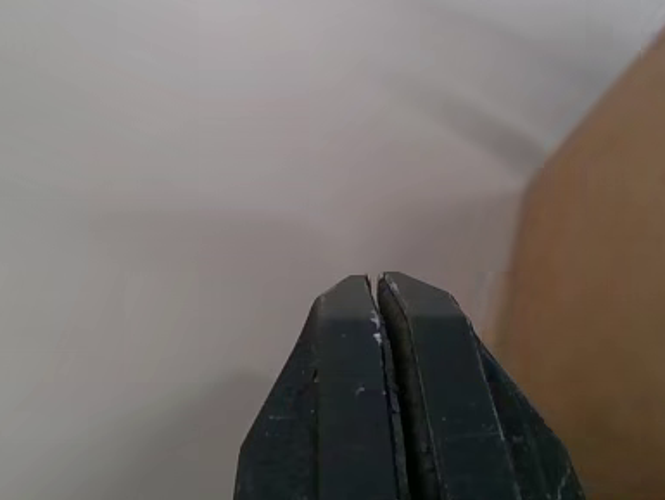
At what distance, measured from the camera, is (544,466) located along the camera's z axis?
6.3cm

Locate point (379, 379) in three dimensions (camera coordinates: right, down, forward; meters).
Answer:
(0.005, 0.013, 0.068)

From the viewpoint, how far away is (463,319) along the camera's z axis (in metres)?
0.075

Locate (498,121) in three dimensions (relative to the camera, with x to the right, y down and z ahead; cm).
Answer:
(4.2, -3.2, 17.3)

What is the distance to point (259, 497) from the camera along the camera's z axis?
6.1 centimetres

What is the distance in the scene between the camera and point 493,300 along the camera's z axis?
0.136m

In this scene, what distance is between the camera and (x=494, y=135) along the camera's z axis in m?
0.169

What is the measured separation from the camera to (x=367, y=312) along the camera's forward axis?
79 millimetres

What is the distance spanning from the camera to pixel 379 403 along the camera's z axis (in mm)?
66

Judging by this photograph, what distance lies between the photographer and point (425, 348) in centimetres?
7.1

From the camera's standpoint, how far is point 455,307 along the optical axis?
77 millimetres

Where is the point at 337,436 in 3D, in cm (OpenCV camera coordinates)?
(0.0, 1.7, 6.3)
